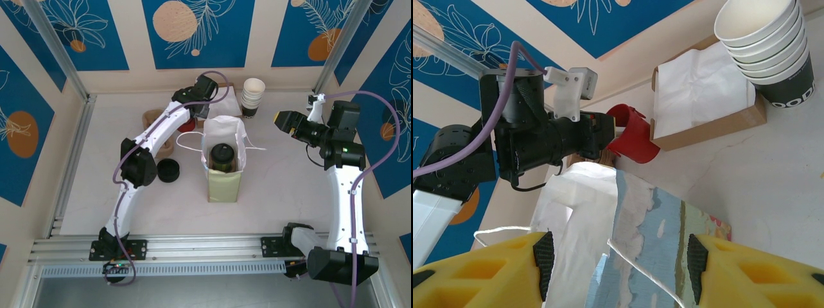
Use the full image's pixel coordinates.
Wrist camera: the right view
Q: What's the distance to the bag near (670, 231) from the camera position? In inches, please.
A: 11.0
Q: Looking at this frame, should the TCP go left to align with the bag near (670, 231)? (Y/N)
A: N
